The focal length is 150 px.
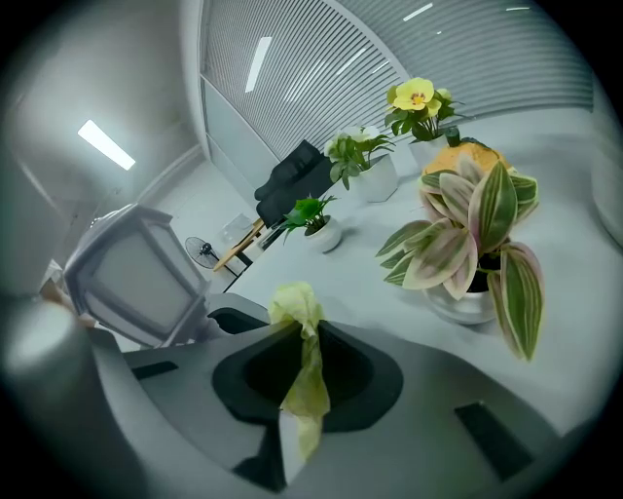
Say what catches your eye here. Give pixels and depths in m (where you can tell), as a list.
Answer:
- striped-leaf plant [477, 245]
- pale yellow cloth [304, 375]: 0.095 m

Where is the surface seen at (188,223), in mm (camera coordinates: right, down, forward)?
(-2530, -514, 2537)

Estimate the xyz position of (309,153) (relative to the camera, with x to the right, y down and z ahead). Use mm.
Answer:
(-3, -549, 765)

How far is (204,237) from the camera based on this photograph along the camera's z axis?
2.73 m

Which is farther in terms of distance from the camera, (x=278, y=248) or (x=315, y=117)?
(x=315, y=117)

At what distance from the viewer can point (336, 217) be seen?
1.084ft

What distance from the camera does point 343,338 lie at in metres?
0.08

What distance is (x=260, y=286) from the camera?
32.6 cm

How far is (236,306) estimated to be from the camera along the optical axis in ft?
0.49

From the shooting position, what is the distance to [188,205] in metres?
2.51

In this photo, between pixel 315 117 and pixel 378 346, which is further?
pixel 315 117

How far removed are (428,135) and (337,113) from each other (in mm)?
677

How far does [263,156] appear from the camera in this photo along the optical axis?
4.251ft

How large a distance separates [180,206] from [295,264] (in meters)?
3.53

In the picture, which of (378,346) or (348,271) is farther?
(348,271)

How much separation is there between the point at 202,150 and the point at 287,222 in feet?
12.39

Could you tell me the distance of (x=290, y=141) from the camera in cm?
93.0

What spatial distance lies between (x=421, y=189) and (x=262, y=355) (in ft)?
0.41
